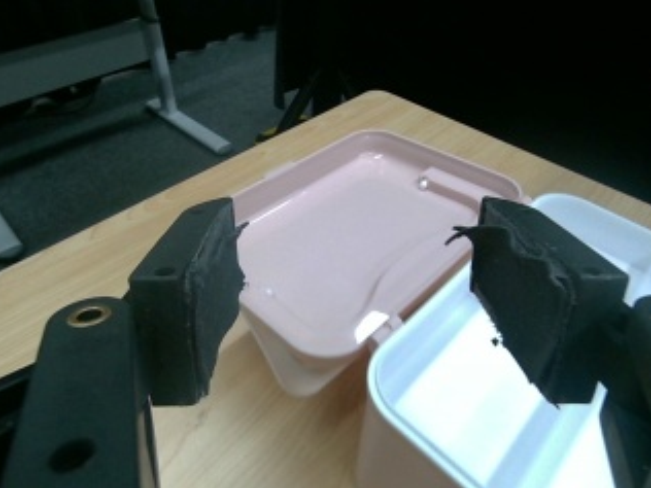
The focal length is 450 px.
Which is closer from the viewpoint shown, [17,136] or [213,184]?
[213,184]

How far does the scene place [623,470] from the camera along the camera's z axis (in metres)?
0.07

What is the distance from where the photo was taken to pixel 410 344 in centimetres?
23.2

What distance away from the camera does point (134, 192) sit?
152.3 cm

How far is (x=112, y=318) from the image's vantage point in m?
0.07

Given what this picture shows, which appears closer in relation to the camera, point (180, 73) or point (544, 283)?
point (544, 283)

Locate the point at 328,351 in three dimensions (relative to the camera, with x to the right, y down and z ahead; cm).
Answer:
(0.2, 5.6, 23.5)

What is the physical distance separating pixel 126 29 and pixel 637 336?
1.87m

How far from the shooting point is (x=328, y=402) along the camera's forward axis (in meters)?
0.33

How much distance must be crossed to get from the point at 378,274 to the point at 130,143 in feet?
5.56

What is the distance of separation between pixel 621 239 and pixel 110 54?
5.782ft

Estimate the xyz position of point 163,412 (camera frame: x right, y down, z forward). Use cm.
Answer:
(-11.4, 11.9, 31.5)

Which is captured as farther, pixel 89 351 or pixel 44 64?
pixel 44 64

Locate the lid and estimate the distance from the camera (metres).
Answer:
[355,221], 0.343 metres

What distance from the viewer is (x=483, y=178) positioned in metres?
0.35

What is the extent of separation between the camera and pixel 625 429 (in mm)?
67

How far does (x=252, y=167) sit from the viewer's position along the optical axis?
54.0 cm
